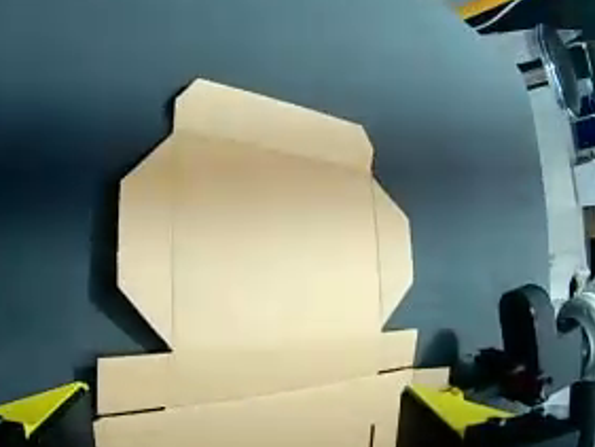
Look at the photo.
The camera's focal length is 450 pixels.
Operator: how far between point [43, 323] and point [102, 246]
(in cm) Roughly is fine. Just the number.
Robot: 6
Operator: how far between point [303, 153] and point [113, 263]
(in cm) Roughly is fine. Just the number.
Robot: 17
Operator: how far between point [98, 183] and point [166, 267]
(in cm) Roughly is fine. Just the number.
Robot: 7
